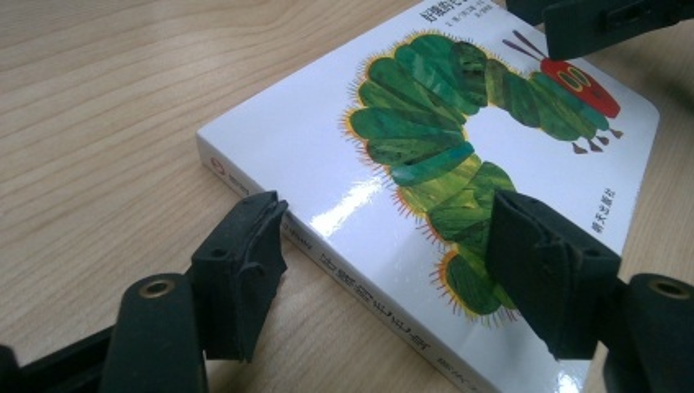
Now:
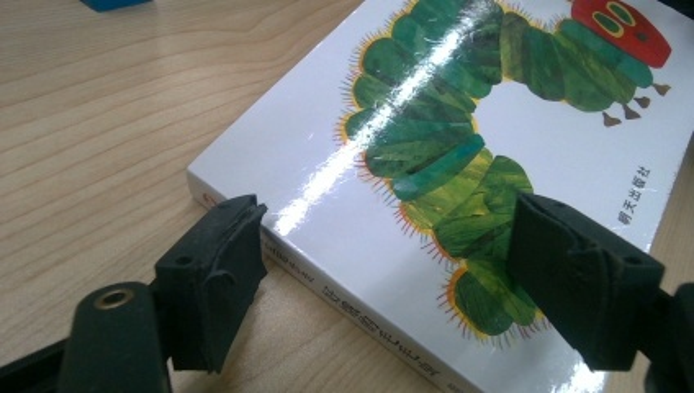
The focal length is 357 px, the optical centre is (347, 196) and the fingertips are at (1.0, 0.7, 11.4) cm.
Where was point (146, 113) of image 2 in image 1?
[142, 76]
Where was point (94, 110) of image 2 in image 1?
[90, 74]
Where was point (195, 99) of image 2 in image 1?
[190, 62]
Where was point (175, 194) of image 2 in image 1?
[171, 152]
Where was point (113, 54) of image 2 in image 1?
[108, 19]
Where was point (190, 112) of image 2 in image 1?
[185, 75]
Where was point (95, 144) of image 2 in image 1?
[93, 106]
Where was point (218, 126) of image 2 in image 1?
[212, 89]
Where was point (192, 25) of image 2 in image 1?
out of view
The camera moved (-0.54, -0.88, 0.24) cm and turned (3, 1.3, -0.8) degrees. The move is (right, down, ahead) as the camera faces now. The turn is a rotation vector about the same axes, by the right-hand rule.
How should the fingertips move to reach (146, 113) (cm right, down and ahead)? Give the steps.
Same point in image 1: (142, 76)
Lens distortion: small
With the camera's turn undone = (142, 76) rotated by (-3, -1.3, 0.8) degrees = (136, 92)
Parallax in y = 92 - 113 = -21 px
Pixels from centre = 92 - 196 = -104 px
Depth = (focal length * move down - pixels from centre * move ahead) / parallax = (357 * (-0.88) - (-104) * 0.24) / (-21) = (-314.16 - (-24.96)) / (-21) = -289.2 / (-21) = 13.8 cm
Right of the camera = (x - centre x) * depth / focal length = (146 - 347) * 13.8 / 357 = -7.8 cm
Down from the camera = (y - centre y) * depth / focal length = (113 - 196) * 13.8 / 357 = -3.2 cm
Offset = (right, down, depth) - fingertips = (-7.8, -3.2, 13.8) - (1.0, 0.7, 11.4) = (-8.8, -3.9, 2.4) cm
Between the fingers? no
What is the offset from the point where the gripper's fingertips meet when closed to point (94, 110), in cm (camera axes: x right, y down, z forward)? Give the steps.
Same point in image 1: (90, 74)
Lens distortion: small
With the camera's turn undone = (90, 74) rotated by (-3, -1.3, 0.8) degrees = (84, 89)
Parallax in y = 89 - 110 = -21 px
Pixels from centre = 89 - 196 = -107 px
Depth = (focal length * move down - pixels from centre * move ahead) / parallax = (357 * (-0.88) - (-107) * 0.24) / (-21) = (-314.16 - (-25.68)) / (-21) = -288.48 / (-21) = 13.7 cm
Right of the camera ≈ -9.9 cm
Down from the camera ≈ -3.3 cm
Offset = (right, down, depth) - fingertips = (-9.9, -3.3, 13.7) - (1.0, 0.7, 11.4) = (-10.9, -4.0, 2.3) cm
Between the fingers? no
